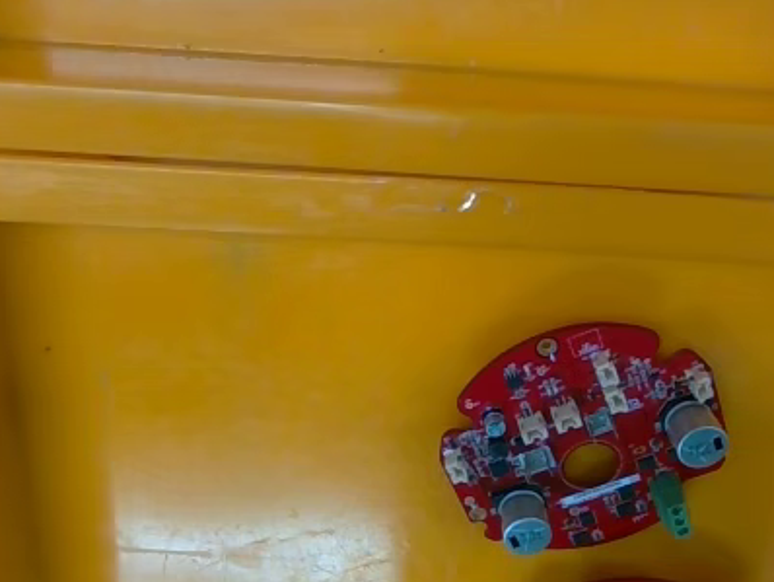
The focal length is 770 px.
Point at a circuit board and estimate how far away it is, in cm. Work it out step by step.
Pixel: (545, 400)
Endpoints: (443, 470), (719, 401)
Size in pixels = sqrt((719 - 443)^2 + (470 - 401)^2) = 284 px
Real size ≈ 9.2 cm
Depth = focal length * real size / size in pixels = 770 * 9.2 / 284 = 24.9 cm
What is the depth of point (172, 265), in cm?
24.0
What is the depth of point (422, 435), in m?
0.260
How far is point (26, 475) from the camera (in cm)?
26.7
